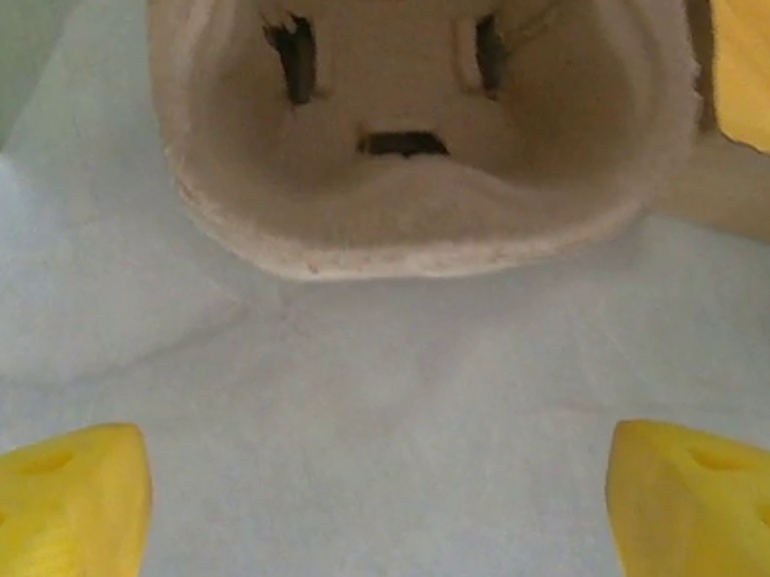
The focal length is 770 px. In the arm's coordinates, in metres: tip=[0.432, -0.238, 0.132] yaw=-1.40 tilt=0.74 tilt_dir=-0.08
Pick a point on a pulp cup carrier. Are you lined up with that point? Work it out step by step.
Pulp cup carrier: at (402, 38)
Going straight down, the gripper lands at: (281, 422)
Offset right in the image ≈ 0.025 m
Offset up in the image ≈ 0.093 m
Image right, in the arm's axes = (cos(yaw), sin(yaw)) = (cos(-1.40), sin(-1.40)) = (0.170, -0.985)
Image up, in the arm's axes = (-sin(yaw), cos(yaw)) = (0.985, 0.170)
Move = offset right · image right + offset up · image up = 0.025 · (0.170, -0.985) + 0.093 · (0.985, 0.170) = (0.096, -0.009) m
Goal = tip + move = (0.432, -0.238) + (0.096, -0.009) = (0.528, -0.247) m
Distance to move = √(0.096² + (-0.009)²) = 0.096 m
Lined up (within 0.02 m)? 0.096 ≥ 0.02, so no
